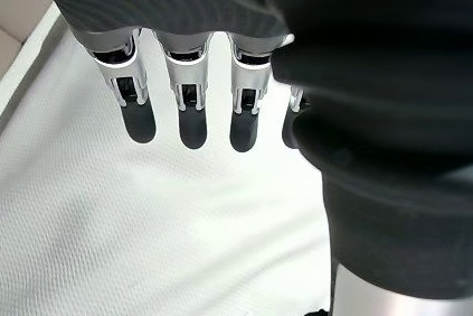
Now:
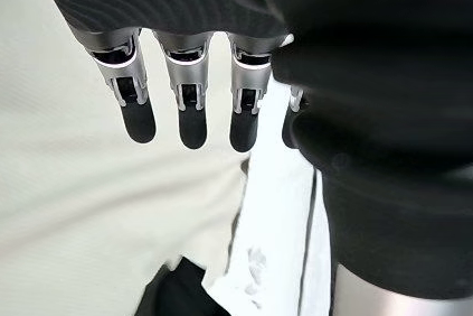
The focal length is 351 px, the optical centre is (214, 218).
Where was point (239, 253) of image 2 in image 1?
hidden
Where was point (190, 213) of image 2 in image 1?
[319, 272]
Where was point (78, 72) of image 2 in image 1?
hidden
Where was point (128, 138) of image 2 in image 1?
[271, 197]
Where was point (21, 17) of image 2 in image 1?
hidden
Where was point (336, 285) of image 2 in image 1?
on the gripper
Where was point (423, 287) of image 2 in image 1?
on the gripper
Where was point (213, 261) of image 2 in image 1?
out of view
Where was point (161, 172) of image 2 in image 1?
[296, 229]
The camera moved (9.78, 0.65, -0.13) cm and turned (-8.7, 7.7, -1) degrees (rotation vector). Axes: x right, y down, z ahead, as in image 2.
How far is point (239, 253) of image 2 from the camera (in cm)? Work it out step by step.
In image 1: hidden, so can't triangulate
Depth ~ 57.3 cm
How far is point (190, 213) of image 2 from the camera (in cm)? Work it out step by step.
In image 1: (319, 272)
Lens distortion: small
With the camera's turn undone = (319, 272) rotated by (8.7, -7.7, 1) degrees = (268, 219)
Parallax in x = 268 - 190 = 78 px
Pixels from centre = 268 - 214 = 54 px
Depth = (focal length * move right - pixels from centre * move ahead) / parallax = (351 * 9.78 - 54 * (-0.13)) / 78 = (3432.78 - (-7.02)) / 78 = 3439.8 / 78 = 44.1 cm
